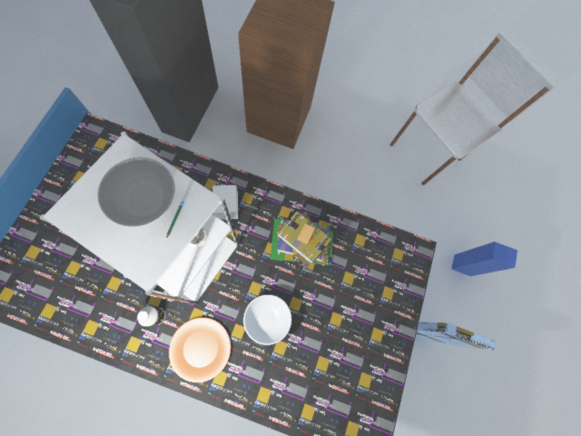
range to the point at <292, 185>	2.34 m.
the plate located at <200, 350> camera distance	1.18 m.
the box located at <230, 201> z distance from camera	1.26 m.
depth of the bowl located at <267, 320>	1.23 m.
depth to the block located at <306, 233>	1.19 m.
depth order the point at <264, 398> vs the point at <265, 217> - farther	The point at <265, 217>.
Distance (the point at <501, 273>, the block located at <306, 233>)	1.81 m.
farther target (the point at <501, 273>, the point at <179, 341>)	The point at <501, 273>.
